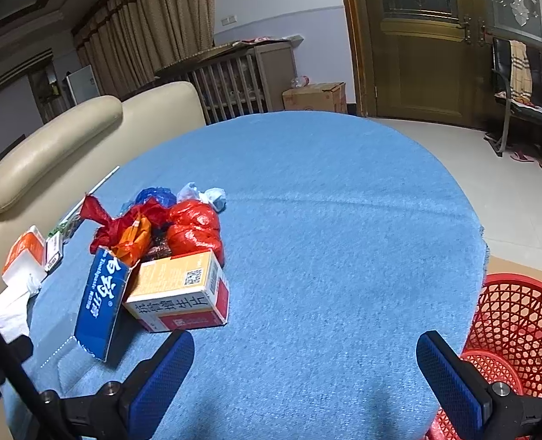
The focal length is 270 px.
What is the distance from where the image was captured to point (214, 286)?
0.204 m

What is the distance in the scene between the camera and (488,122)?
1.770m

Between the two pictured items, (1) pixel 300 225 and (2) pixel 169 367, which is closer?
(2) pixel 169 367

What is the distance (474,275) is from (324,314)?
0.140 metres

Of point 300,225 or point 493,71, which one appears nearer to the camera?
point 300,225

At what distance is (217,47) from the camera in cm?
184.6

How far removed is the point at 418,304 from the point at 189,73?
97.89 inches

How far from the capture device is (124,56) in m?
2.827

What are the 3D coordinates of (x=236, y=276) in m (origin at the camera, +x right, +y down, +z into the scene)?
(-0.034, 0.053, 0.251)

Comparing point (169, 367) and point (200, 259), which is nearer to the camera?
point (169, 367)

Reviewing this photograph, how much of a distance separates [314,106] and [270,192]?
196.5cm

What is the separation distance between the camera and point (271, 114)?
0.692 meters

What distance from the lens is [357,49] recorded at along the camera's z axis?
1.966 meters

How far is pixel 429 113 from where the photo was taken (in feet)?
6.738

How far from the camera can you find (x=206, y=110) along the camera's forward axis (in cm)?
225.8

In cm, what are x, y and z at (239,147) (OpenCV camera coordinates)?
(-6.6, -14.8, 53.1)

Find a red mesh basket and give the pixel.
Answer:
(534, 337)

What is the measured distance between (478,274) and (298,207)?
0.211 meters
